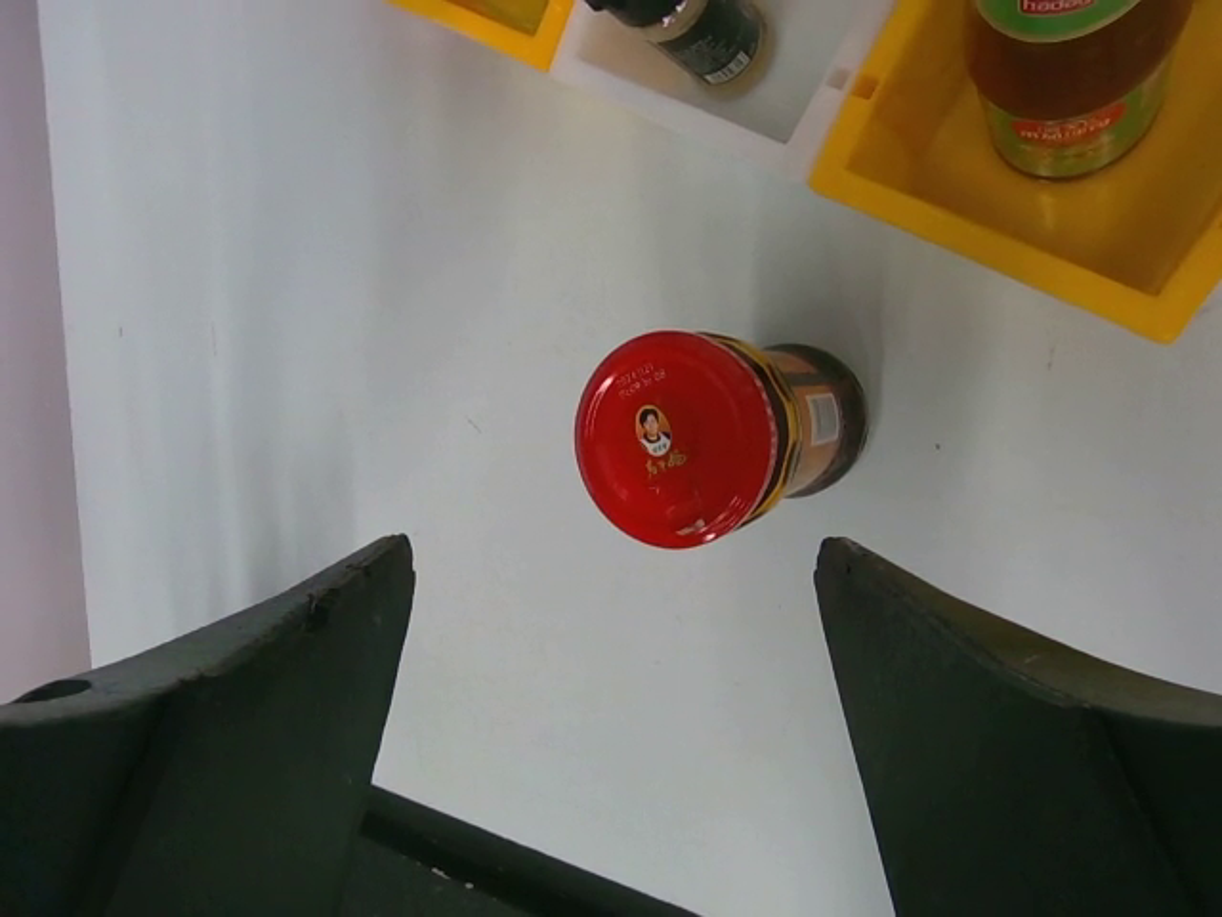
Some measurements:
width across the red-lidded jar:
0.06 m
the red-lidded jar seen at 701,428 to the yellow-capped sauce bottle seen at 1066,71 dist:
0.13 m
